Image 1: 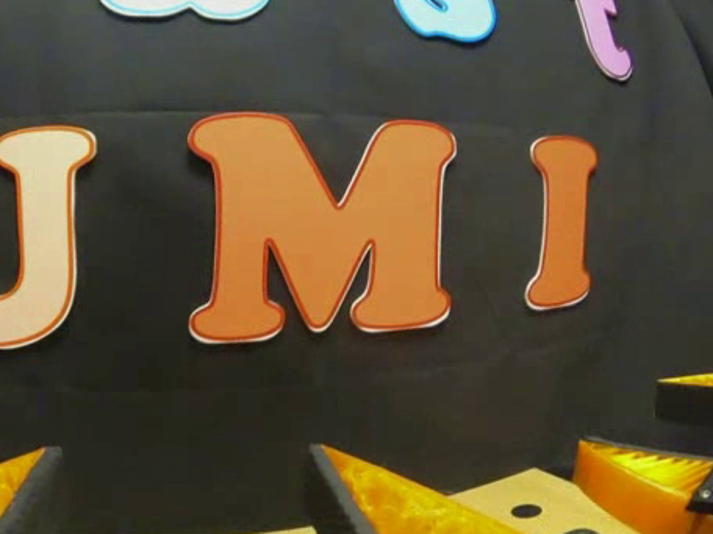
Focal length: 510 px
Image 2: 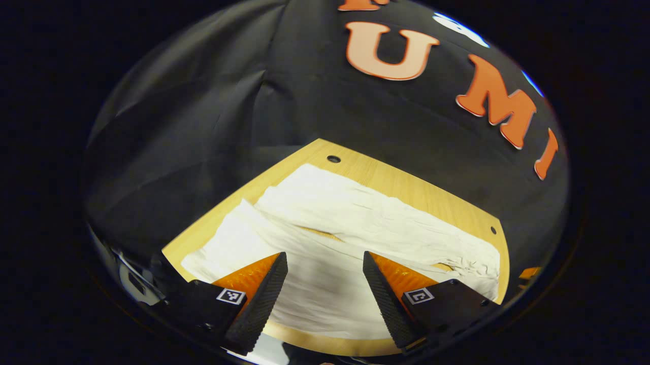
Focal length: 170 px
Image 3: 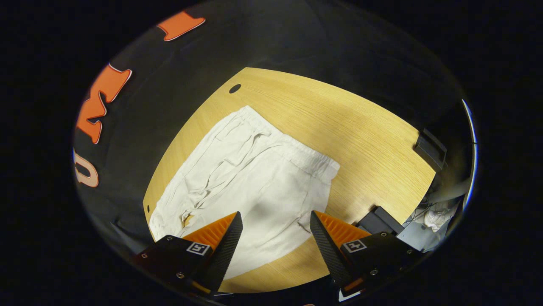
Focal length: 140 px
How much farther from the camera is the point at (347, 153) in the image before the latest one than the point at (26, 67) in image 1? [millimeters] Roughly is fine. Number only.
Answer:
238
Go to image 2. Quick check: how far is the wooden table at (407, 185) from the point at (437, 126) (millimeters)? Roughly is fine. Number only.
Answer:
292
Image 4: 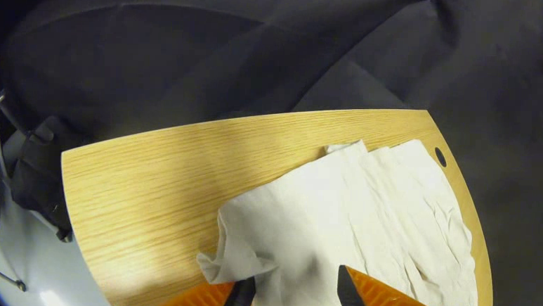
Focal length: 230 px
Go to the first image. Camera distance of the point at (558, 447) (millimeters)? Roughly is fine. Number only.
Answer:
895
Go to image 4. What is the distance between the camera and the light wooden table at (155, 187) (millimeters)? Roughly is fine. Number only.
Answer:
147
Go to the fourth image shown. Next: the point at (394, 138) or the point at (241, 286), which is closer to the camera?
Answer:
point at (241, 286)
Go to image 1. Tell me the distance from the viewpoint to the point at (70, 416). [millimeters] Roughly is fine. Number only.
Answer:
507
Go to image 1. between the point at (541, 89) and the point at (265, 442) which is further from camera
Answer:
point at (541, 89)
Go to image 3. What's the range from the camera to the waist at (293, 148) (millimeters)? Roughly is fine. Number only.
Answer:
231
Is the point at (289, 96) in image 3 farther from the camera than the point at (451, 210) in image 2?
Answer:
No.
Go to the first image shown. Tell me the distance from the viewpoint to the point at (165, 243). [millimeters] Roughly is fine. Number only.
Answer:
543
